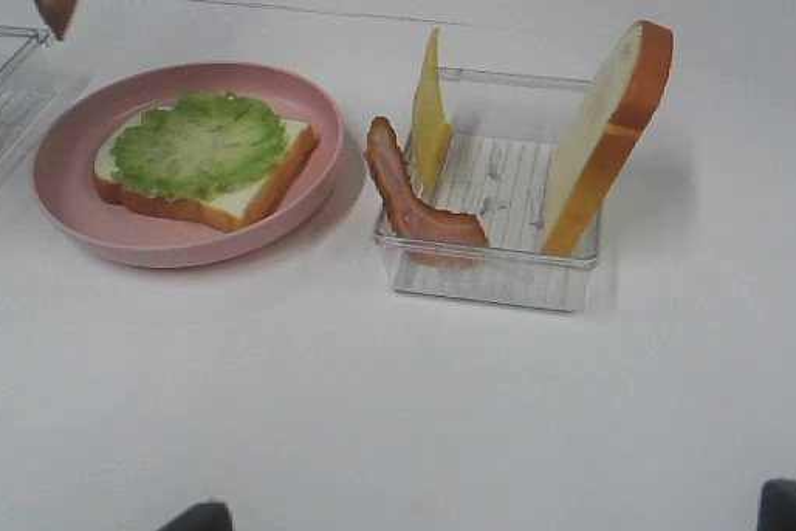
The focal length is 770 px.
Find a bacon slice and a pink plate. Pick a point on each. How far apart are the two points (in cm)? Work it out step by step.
Bacon slice: at (417, 220), depth ≈ 46.6 cm
Pink plate: at (121, 236), depth ≈ 50.4 cm
Gap across the image ≈ 19.4 cm
Depth gap = 50.4 − 46.6 = 3.8 cm
Distance = √(gap across the image² + depth gap²) = √(19.4² + 3.8²) = 19.8 cm
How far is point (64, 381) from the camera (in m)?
0.44
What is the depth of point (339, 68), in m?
0.65
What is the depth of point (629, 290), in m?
0.49
